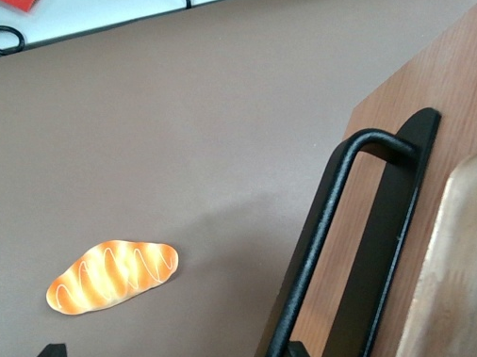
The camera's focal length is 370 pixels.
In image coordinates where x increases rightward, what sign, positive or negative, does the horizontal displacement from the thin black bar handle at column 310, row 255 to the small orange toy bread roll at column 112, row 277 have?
negative
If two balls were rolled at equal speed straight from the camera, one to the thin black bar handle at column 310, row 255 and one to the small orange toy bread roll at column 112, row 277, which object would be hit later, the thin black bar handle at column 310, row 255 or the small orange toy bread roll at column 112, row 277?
the small orange toy bread roll
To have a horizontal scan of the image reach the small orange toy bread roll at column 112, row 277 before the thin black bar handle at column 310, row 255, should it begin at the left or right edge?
left
